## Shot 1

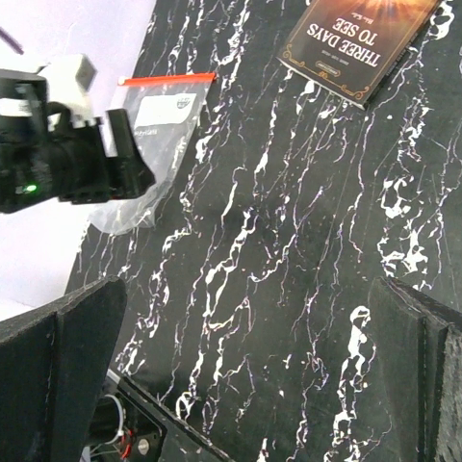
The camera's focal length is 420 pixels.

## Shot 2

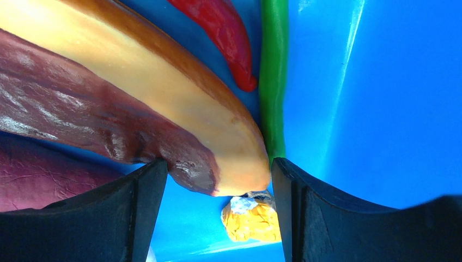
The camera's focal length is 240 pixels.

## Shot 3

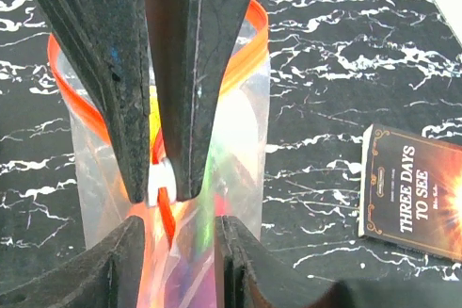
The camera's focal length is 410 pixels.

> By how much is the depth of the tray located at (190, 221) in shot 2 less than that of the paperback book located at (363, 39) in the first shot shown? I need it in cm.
23.7 cm.
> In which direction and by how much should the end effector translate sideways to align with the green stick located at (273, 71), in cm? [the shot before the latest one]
3.0 cm right.
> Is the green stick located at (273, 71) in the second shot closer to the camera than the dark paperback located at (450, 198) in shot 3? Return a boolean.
True
